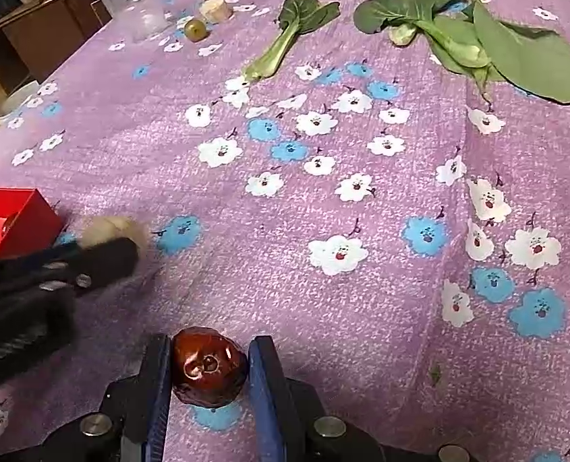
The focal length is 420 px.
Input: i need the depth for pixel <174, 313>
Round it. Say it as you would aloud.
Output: Seven inches.
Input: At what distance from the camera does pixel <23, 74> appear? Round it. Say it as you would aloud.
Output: Seventy inches.
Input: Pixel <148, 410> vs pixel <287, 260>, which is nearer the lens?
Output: Pixel <148, 410>.
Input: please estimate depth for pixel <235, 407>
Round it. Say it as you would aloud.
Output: Six inches.
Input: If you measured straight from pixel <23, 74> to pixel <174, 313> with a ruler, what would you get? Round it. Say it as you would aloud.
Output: Eighty-eight inches.
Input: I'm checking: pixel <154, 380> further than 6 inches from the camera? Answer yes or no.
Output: No.
